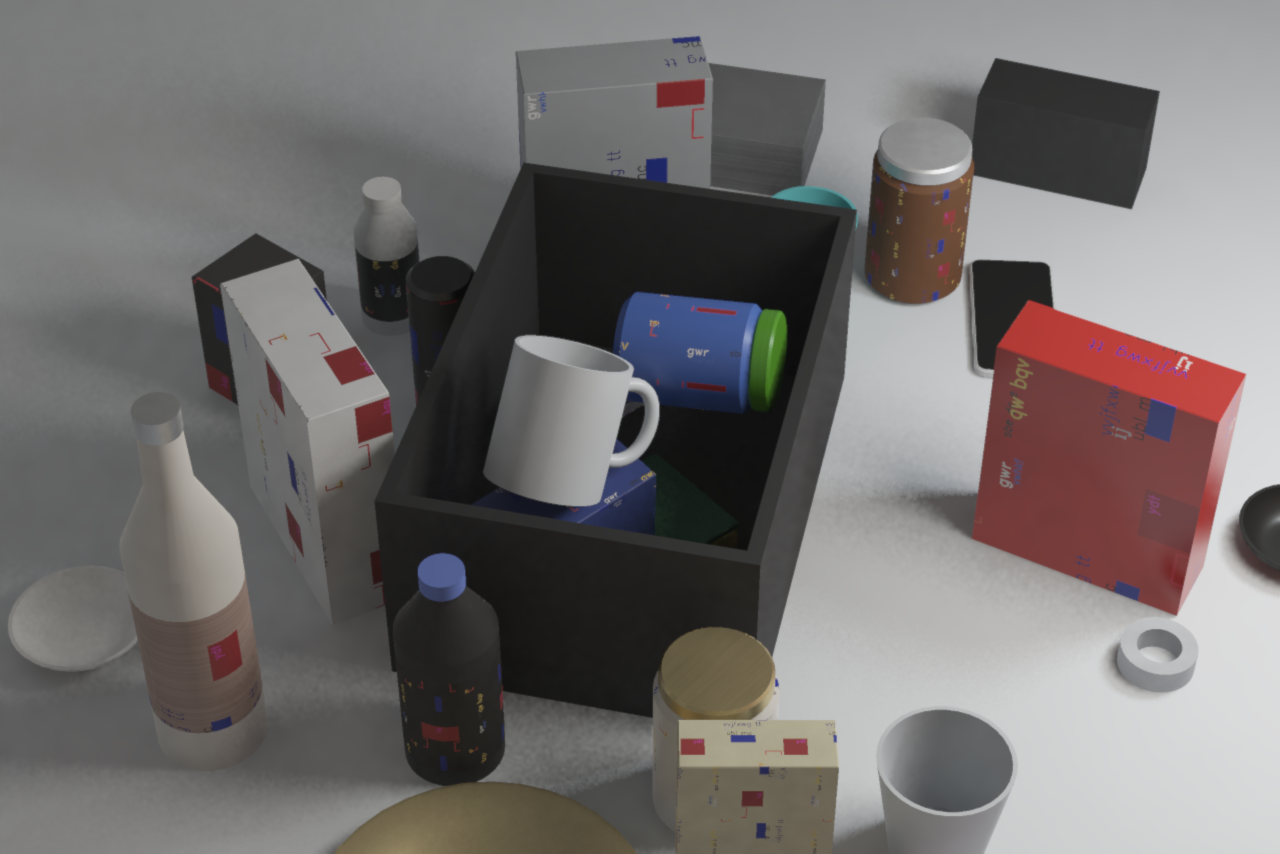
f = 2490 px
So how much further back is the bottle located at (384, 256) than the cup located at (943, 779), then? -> 1.0 ft
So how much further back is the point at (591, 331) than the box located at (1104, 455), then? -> 0.9 ft
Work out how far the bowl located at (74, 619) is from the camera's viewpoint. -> 5.9 ft
